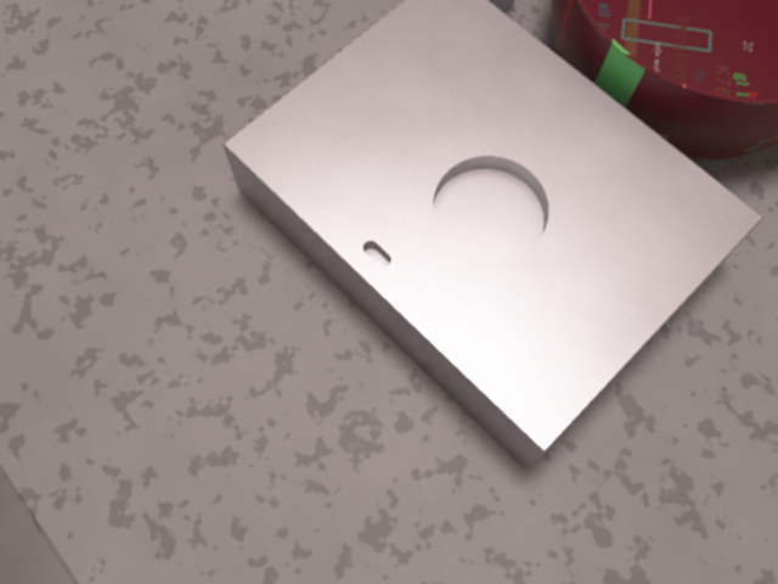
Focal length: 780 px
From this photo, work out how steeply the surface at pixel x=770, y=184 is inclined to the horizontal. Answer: about 0°
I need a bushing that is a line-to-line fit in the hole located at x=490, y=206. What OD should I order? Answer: about 3.7 cm
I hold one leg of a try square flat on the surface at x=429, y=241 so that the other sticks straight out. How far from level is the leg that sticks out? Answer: about 90°
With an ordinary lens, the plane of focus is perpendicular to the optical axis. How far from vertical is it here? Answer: about 69°
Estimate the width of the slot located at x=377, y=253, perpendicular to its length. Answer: about 0.5 cm
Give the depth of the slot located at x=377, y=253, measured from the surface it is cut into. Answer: about 0.6 cm
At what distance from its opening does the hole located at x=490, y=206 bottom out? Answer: about 0.8 cm
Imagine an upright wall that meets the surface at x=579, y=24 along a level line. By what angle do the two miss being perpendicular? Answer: about 89°
